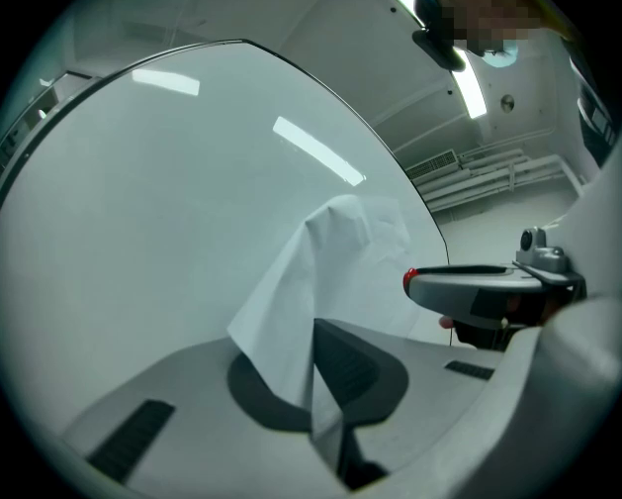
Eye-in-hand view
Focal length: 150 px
### At what distance from the camera does the point at (333,201) appear? Reply in plain English.
In this image, the depth of the point at (333,201) is roughly 15.0 cm.

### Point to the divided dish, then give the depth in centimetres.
I don't see the divided dish anywhere in the frame.

### Does the point at (430,199) lie beyond 100 cm of the camera?
Yep.

